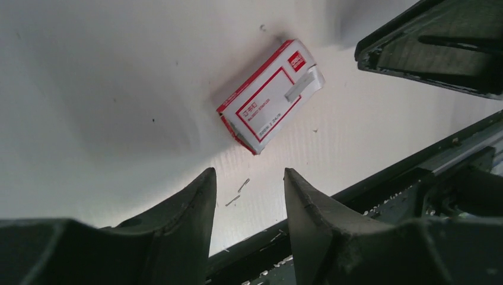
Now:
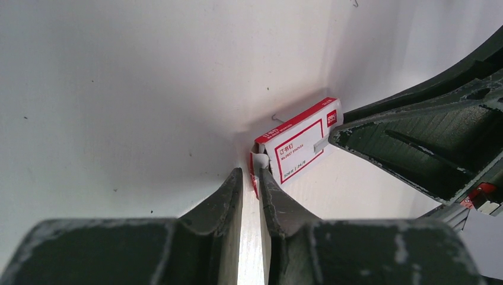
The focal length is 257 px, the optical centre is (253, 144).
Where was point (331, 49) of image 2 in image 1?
out of view
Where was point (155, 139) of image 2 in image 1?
[138, 48]
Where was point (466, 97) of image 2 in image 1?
out of view
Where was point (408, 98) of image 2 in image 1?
moved
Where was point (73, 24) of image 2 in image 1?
out of view
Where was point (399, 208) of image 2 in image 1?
[434, 117]
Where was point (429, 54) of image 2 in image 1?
out of view
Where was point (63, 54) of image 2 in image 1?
out of view
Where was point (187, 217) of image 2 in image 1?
on the gripper
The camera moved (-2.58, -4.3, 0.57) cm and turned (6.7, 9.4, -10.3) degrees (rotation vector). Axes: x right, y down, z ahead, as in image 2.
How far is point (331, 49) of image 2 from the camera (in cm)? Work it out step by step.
Same point in image 1: out of view, so can't triangulate
Estimated depth ~ 17.3 cm
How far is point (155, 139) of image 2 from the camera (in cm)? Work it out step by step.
Same point in image 1: (138, 48)
Lens distortion: small
With the camera's turn undone = (138, 48) rotated by (-6.7, -9.4, 10.3) degrees = (107, 51)
Shift in y = 51 - 139 = -88 px
Pixels from centre = 51 - 144 = -93 px
Depth = (focal length * move down - pixels from centre * move ahead) / shift = (257 * (-4.3) - (-93) * 0.57) / (-88) = (-1105.1 - (-53.01)) / (-88) = -1052.09 / (-88) = 12.0 cm
